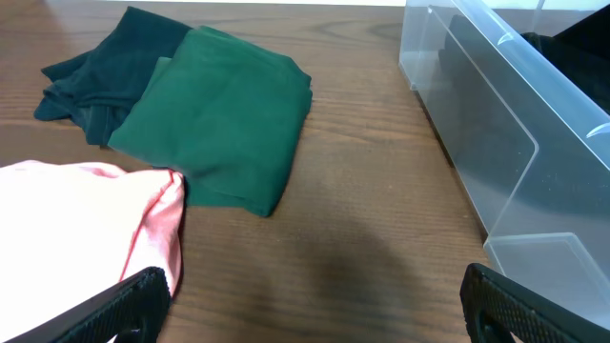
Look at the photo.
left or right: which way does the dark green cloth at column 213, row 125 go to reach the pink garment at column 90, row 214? left
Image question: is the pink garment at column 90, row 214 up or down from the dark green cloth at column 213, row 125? down
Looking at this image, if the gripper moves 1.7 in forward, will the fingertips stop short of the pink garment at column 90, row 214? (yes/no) Yes.
